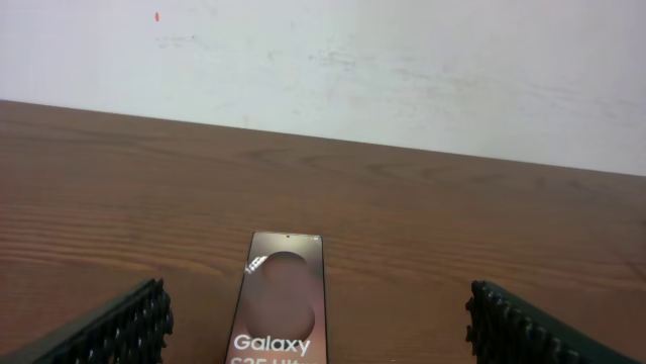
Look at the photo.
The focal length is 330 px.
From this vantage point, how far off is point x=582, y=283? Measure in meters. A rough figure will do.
0.39 meters.

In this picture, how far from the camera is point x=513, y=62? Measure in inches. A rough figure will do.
23 inches.

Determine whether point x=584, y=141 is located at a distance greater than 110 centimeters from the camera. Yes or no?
No.

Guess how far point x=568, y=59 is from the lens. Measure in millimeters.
599 millimeters.

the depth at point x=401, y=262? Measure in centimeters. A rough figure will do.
37 centimeters.

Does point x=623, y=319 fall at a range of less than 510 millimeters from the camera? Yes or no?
Yes.

